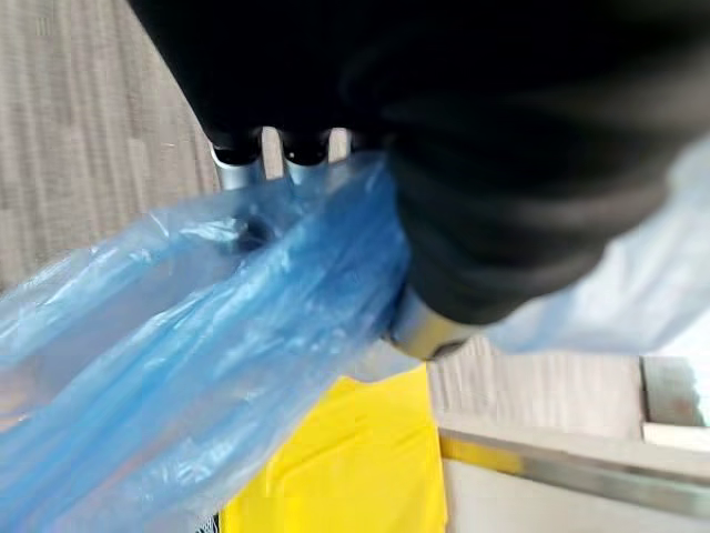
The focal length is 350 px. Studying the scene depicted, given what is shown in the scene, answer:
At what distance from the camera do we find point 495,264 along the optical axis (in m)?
0.065

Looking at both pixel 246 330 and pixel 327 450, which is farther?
pixel 327 450

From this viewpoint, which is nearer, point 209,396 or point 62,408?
point 62,408

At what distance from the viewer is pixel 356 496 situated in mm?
340

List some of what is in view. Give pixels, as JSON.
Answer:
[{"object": "blue film", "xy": [189, 355]}]

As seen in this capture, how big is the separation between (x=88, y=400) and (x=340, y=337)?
5.7 cm

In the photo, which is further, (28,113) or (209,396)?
(28,113)

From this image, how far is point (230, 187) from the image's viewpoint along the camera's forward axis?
0.127 meters

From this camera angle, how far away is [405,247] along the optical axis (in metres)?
0.091

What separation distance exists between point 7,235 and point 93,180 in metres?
0.134

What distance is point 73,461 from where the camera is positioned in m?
0.061

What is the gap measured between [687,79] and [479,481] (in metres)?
0.552

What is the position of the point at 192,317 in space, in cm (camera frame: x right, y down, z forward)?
(-4.3, 0.8, 8.9)

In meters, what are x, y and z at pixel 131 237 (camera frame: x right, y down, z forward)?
(-0.072, -0.015, 0.108)

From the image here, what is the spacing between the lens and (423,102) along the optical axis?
52mm

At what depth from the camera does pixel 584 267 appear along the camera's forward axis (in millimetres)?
67

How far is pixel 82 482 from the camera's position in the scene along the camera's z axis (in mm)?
63

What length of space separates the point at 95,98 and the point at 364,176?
0.657 m
